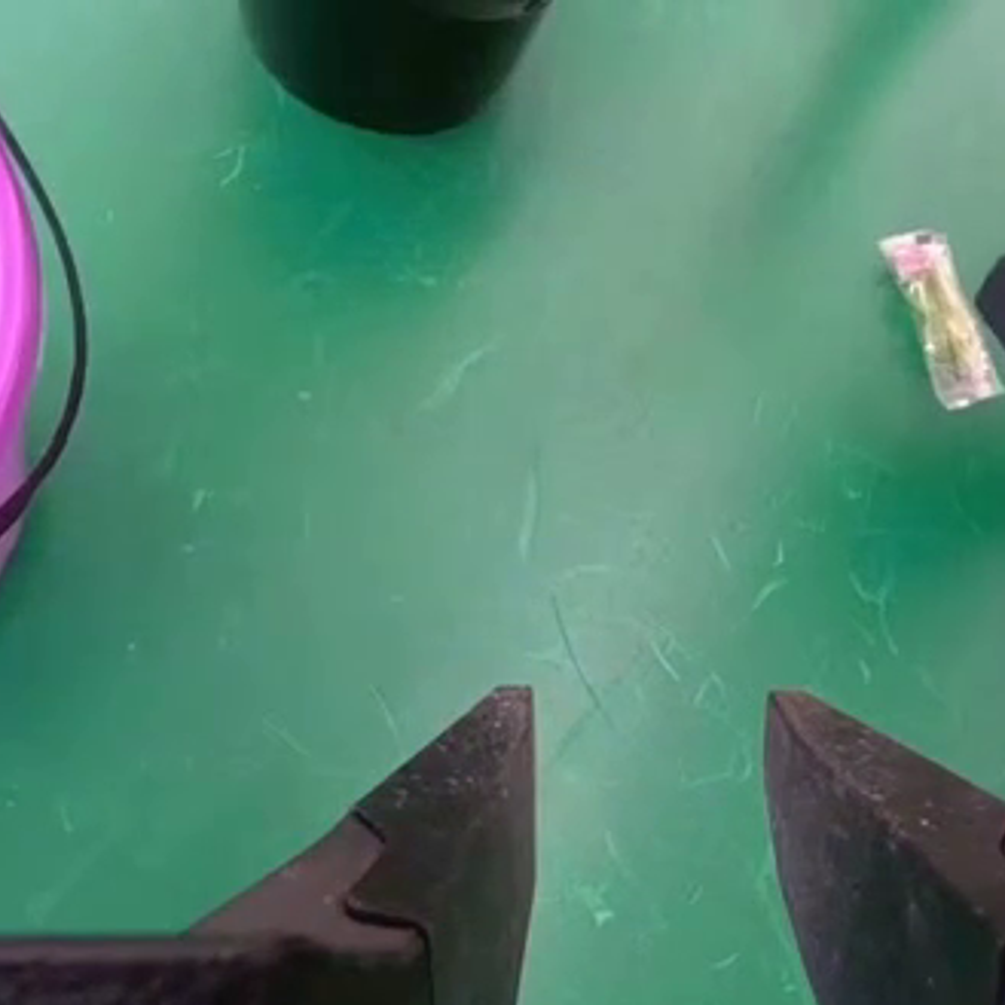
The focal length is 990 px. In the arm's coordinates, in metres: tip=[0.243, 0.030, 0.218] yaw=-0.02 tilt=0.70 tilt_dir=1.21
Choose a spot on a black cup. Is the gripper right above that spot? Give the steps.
Black cup: pixel (395, 62)
Spot straight below the gripper: (410, 821)
Gap right in the image ≈ -0.023 m
Gap up in the image ≈ 0.247 m
Image right, in the arm's axes = (cos(yaw), sin(yaw)) = (cos(-0.02), sin(-0.02)) = (1.000, -0.020)
Image up, in the arm's axes = (-sin(yaw), cos(yaw)) = (0.020, 1.000)
Move = gap right × image right + gap up × image up = -0.023 × (1.000, -0.020) + 0.247 × (0.020, 1.000) = (-0.018, 0.247) m
New position = tip + move = (0.243, 0.030) + (-0.018, 0.247) = (0.225, 0.277) m
Length of the move = √((-0.018)² + 0.247²) = 0.248 m
Lined up (within 0.02 m)? 0.248 ≥ 0.02, so no
